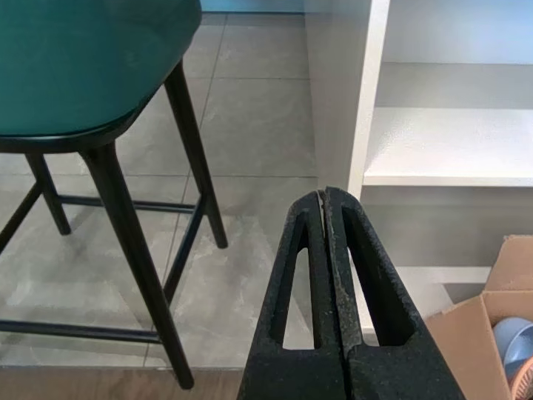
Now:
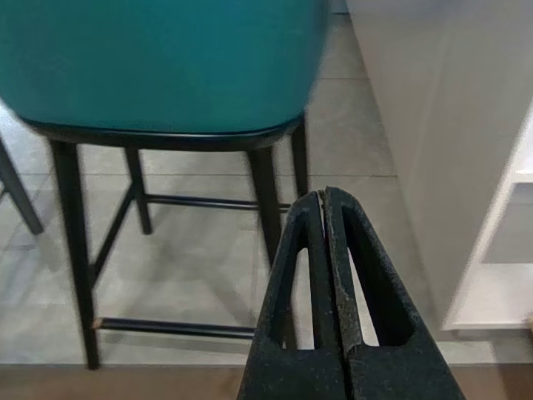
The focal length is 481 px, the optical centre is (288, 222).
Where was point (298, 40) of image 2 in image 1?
[90, 40]
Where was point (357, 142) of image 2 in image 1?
[293, 143]
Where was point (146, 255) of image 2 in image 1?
[60, 255]
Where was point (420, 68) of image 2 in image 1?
[325, 68]
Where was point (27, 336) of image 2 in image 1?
out of view
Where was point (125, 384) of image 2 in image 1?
[15, 386]
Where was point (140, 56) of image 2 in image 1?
out of view
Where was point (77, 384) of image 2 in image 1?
out of view
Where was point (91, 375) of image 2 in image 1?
out of view
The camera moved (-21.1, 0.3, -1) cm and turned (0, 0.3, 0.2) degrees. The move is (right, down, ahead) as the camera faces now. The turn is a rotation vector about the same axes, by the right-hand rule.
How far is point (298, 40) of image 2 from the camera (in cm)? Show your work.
Match in image 1: (90, 40)
Lens distortion: small
With the camera's turn undone = (90, 40) rotated by (0, -0.3, -0.2) degrees = (86, 40)
Shift in x = 86 - 298 = -212 px
Pixels from centre = 86 - 288 = -202 px
Depth = (focal length * move right - pixels from centre * move ahead) / shift = (481 * (-21.1) - (-202) * (-1)) / (-212) = (-10149.1 - 202) / (-212) = -10351.1 / (-212) = 48.8 cm
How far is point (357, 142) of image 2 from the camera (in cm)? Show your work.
Match in image 1: (293, 143)
Lens distortion: small
With the camera's turn undone = (293, 143) rotated by (0, -0.3, -0.2) degrees = (290, 143)
Shift in x = 290 - 357 = -67 px
Pixels from centre = 290 - 288 = 2 px
Depth = (focal length * move right - pixels from centre * move ahead) / shift = (481 * (-21.1) - 2 * (-1)) / (-67) = (-10149.1 - (-2)) / (-67) = -10147.1 / (-67) = 151.4 cm
